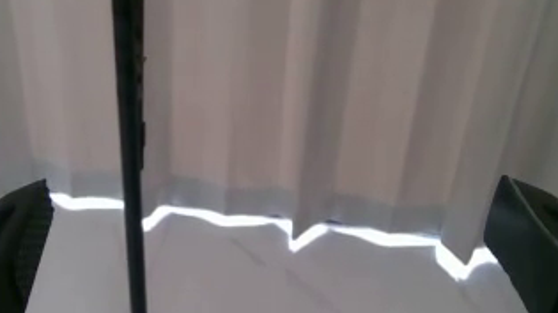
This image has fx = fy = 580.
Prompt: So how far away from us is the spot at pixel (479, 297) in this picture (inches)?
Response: The camera is 50.0 in from the spot at pixel (479, 297).

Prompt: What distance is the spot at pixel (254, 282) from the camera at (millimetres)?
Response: Estimated at 1241 mm.

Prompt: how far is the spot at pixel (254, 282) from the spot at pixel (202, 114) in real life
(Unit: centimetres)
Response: Roughly 38.5 cm.

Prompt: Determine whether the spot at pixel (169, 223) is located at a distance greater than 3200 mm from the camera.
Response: No

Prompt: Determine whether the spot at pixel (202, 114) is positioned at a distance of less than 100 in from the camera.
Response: Yes

